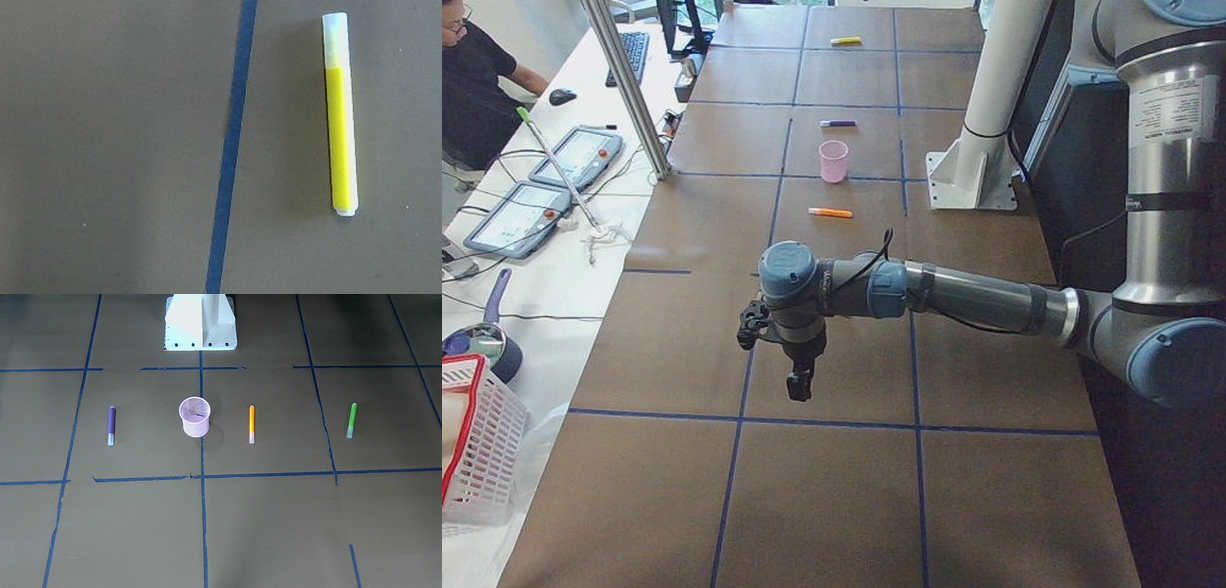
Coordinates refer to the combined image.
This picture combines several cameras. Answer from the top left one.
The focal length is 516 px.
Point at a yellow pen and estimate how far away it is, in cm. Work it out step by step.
Pixel: (339, 115)
Endpoints: (334, 14), (345, 216)
Size in pixels = sqrt((345 - 334)^2 + (216 - 14)^2) = 202 px
Physical size: about 13.2 cm
Distance from the camera = focal length * physical size / size in pixels = 516 * 13.2 / 202 = 33.7 cm
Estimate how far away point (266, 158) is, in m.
0.348
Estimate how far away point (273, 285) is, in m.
0.349
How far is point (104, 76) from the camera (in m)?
0.353
